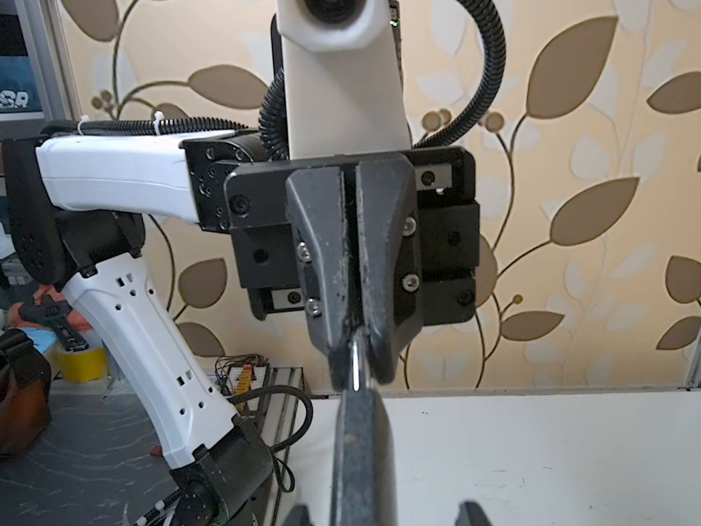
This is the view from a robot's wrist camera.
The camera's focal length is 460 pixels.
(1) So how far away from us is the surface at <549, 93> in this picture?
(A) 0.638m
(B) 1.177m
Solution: A
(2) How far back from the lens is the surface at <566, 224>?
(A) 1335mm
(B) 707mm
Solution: B
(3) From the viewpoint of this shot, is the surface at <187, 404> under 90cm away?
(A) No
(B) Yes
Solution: B
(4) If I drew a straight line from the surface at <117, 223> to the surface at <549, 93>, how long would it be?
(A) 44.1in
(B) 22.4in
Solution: B
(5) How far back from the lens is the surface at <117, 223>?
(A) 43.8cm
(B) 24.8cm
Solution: A
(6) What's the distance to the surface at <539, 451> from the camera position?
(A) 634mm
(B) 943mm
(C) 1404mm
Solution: A
